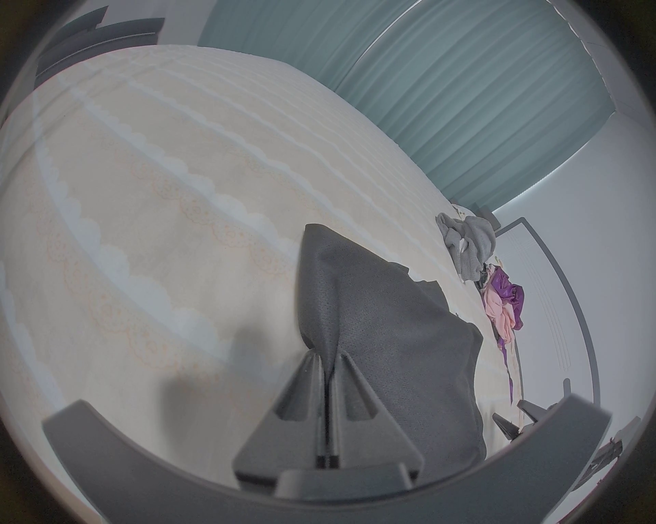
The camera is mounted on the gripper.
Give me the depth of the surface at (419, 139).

1.097 m or so.

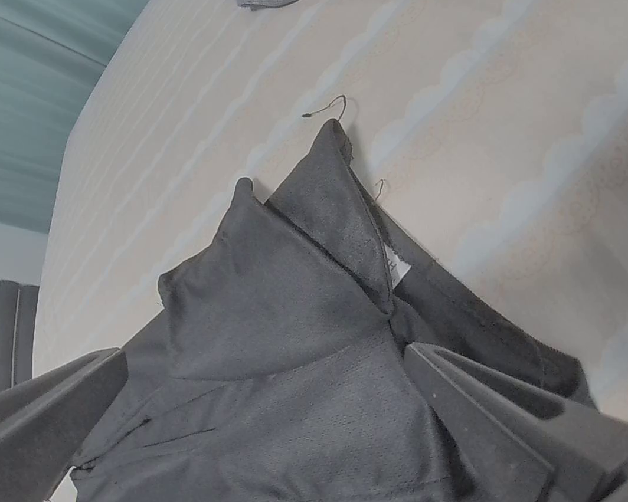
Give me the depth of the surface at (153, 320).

0.268 m or so.

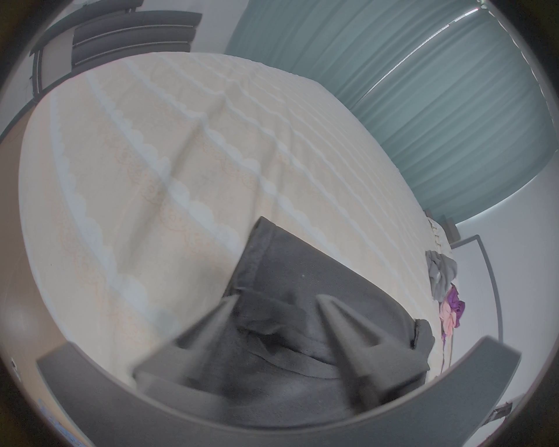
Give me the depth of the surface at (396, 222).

0.369 m or so.

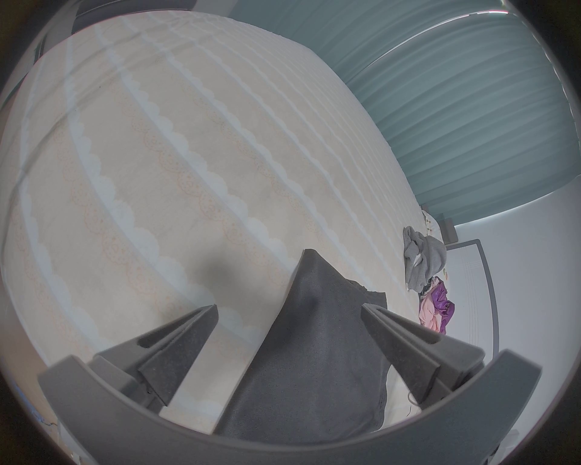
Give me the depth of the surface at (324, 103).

0.351 m or so.

